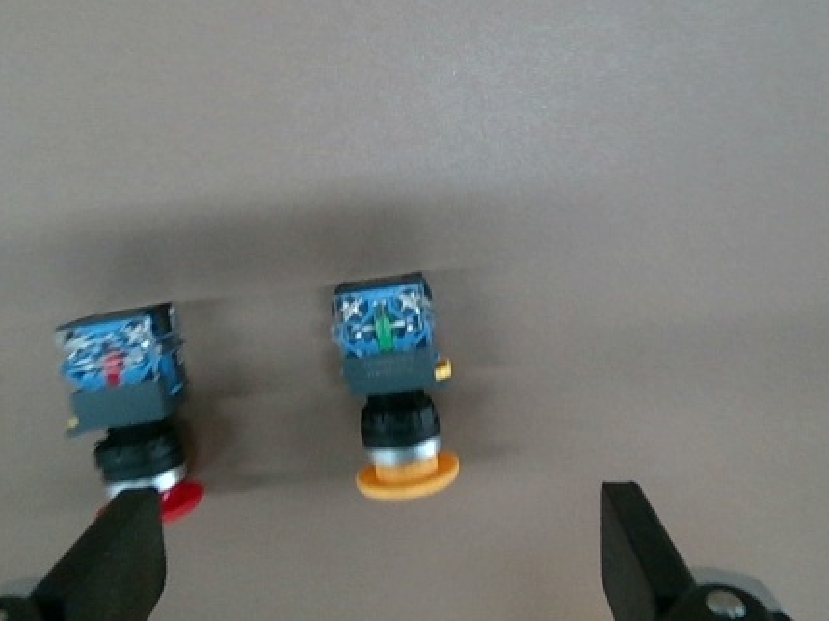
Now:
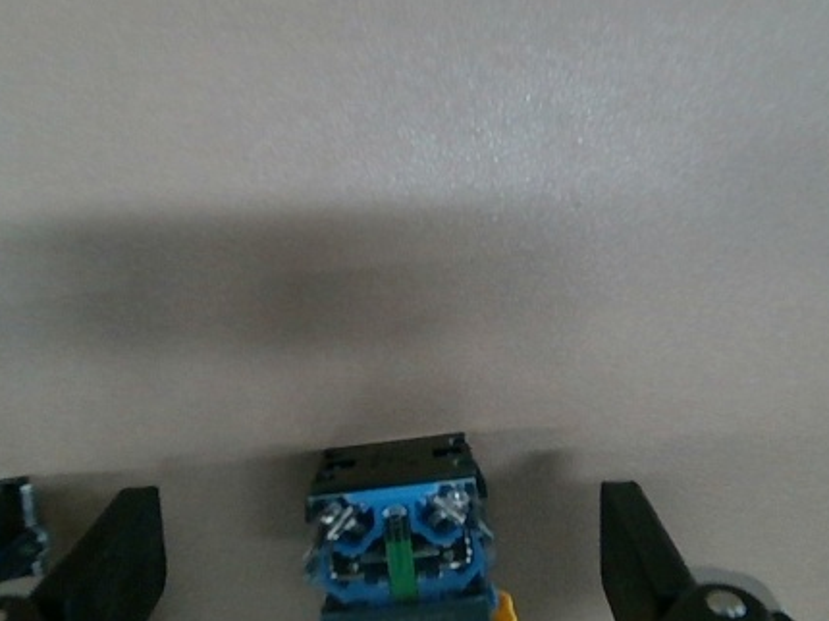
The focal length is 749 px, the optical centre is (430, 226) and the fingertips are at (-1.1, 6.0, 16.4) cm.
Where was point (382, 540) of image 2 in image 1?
[373, 318]
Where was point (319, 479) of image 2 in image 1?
[339, 289]
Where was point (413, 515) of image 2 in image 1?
[390, 306]
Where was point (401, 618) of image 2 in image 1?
[384, 358]
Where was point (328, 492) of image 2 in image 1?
[343, 293]
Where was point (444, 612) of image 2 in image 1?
[407, 356]
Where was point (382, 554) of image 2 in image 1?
[373, 325]
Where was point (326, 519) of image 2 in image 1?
[342, 308]
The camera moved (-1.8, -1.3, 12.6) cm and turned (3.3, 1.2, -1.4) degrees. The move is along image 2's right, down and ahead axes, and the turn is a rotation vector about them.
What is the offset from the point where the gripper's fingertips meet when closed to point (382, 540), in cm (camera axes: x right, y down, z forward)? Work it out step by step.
Same point in image 1: (373, 318)
Lens distortion: small
With the camera's turn undone = (373, 318) rotated by (-3.3, -1.2, 1.4) degrees = (354, 361)
Disparity in y = 361 - 540 = -179 px
Pixels from centre = 361 - 226 = 135 px
Depth = (focal length * move down - pixels from centre * move ahead) / disparity = (749 * (-1.3) - 135 * 12.6) / (-179) = (-973.7 - 1701) / (-179) = -2674.7 / (-179) = 14.9 cm
Right of the camera = (x - centre x) * depth / focal length = (382 - 430) * 14.9 / 749 = -1.0 cm
Down from the camera = (y - centre y) * depth / focal length = (540 - 226) * 14.9 / 749 = 6.2 cm
Offset = (right, down, depth) - fingertips = (-1.0, 6.2, 14.9) - (-1.1, 6.0, 16.4) = (0.1, 0.2, -1.5) cm
Would closing now pinch that exact spot? yes
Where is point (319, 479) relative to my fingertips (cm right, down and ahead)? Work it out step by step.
Same point in image 1: (339, 289)
Lens distortion: small
With the camera's turn undone = (339, 289) rotated by (-3.3, -1.2, 1.4) degrees = (320, 330)
Disparity in y = 330 - 479 = -149 px
Pixels from centre = 330 - 226 = 104 px
Depth = (focal length * move down - pixels from centre * move ahead) / disparity = (749 * (-1.3) - 104 * 12.6) / (-149) = (-973.7 - 1310.4) / (-149) = -2284.1 / (-149) = 15.3 cm
Right of the camera = (x - centre x) * depth / focal length = (319 - 430) * 15.3 / 749 = -2.3 cm
Down from the camera = (y - centre y) * depth / focal length = (479 - 226) * 15.3 / 749 = 5.2 cm
Offset = (right, down, depth) - fingertips = (-2.3, 5.2, 15.3) - (-1.1, 6.0, 16.4) = (-1.2, -0.8, -1.1) cm
Would closing now pinch that exact spot? yes
